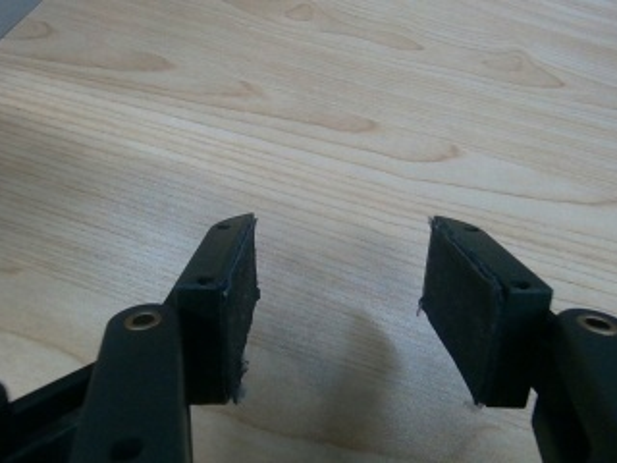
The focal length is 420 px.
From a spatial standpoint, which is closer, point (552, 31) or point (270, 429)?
point (270, 429)

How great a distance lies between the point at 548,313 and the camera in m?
0.070

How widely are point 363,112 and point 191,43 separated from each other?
7.7 centimetres

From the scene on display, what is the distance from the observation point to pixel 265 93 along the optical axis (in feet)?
0.536

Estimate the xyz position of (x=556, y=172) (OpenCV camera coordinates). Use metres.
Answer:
(0.097, -0.023, 0.164)

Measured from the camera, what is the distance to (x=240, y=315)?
8.2cm

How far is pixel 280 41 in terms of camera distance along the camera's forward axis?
0.181 metres

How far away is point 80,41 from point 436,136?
0.146 m

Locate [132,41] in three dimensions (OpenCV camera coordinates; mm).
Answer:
(-72, -77, 168)

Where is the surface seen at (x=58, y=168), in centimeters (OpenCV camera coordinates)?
(-8.1, -2.0, 13.3)

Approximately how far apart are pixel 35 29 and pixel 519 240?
20.1 centimetres

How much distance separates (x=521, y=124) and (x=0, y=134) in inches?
7.70

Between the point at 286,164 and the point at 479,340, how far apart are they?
91 mm

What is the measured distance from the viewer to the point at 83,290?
0.115 m

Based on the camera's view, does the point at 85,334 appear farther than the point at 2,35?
No

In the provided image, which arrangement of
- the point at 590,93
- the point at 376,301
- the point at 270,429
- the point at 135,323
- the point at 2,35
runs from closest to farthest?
the point at 135,323 < the point at 270,429 < the point at 376,301 < the point at 2,35 < the point at 590,93

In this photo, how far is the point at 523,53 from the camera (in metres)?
0.202

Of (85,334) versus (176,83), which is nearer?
(85,334)

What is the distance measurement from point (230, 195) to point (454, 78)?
0.379ft

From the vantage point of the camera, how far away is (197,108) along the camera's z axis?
0.155 metres

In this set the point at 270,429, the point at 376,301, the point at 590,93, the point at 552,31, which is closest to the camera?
the point at 270,429

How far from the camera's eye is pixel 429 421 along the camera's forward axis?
0.110m

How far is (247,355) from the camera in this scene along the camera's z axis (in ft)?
0.368
